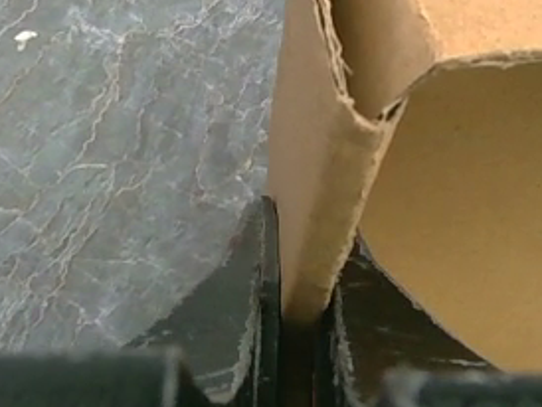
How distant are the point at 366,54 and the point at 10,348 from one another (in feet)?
0.613

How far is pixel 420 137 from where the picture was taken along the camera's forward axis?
0.159 meters

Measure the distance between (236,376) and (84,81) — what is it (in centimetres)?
24.4

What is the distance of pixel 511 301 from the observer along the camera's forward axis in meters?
0.195

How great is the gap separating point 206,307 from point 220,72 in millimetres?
231

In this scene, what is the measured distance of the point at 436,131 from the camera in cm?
15.8

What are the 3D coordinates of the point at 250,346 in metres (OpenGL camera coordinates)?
(-0.002, -0.015, -0.083)

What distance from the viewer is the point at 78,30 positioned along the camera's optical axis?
0.311 meters

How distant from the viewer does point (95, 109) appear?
292 millimetres

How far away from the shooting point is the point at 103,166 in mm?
281

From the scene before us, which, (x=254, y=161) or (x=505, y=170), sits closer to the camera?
(x=505, y=170)

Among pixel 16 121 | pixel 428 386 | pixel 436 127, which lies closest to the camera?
pixel 428 386

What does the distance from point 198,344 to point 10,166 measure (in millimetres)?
208

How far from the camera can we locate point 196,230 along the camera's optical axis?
0.906ft

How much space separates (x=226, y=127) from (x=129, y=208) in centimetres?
5.2

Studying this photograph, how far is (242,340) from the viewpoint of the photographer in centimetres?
8.5

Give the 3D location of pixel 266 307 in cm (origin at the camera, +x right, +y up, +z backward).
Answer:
(-0.1, -1.3, -9.7)

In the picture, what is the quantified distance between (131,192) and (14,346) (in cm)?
6.5

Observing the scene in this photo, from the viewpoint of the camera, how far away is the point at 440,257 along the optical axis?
0.593ft

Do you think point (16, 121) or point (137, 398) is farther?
point (16, 121)

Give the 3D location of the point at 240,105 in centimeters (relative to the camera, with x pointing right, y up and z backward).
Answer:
(-1.2, 3.9, -30.9)

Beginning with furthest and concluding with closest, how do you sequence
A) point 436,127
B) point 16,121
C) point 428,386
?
1. point 16,121
2. point 436,127
3. point 428,386
